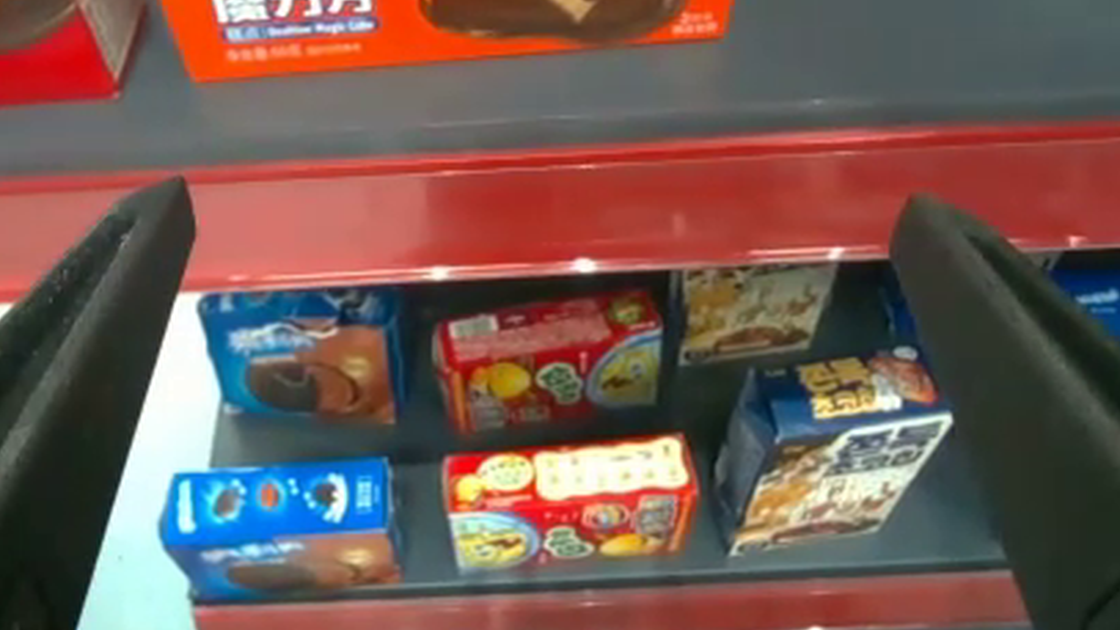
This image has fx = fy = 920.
Input: What is the true length of the red waffle box at pixel column 584, row 502, not its size in pixels? (in metres)
Output: 0.145
Input: Report the depth value at the red waffle box at pixel column 584, row 502. (in metres)
Output: 0.535
